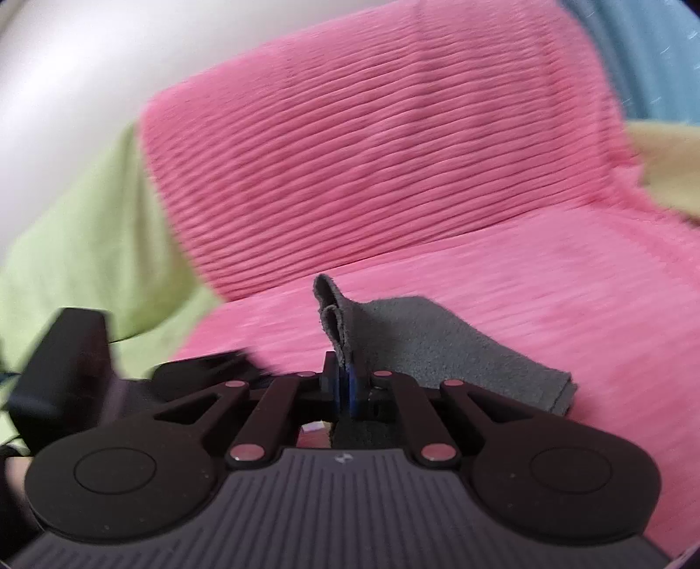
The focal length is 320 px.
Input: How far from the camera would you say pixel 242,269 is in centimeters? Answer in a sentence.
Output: The camera sees pixel 242,269 at a depth of 52.1 centimeters.
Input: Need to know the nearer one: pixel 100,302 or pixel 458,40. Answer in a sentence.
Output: Of pixel 100,302 and pixel 458,40, nearest the camera position is pixel 458,40.
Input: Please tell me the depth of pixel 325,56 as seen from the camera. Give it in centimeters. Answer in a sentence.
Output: Pixel 325,56 sits 39.1 centimeters from the camera.
